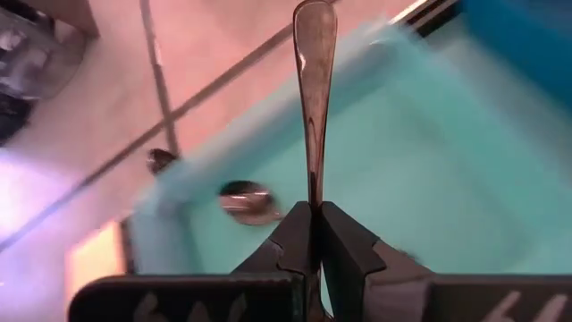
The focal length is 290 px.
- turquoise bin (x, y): (429, 179)
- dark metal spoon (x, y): (312, 98)
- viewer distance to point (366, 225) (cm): 23.0
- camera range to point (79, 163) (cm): 218.3
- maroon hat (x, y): can't see any maroon hat
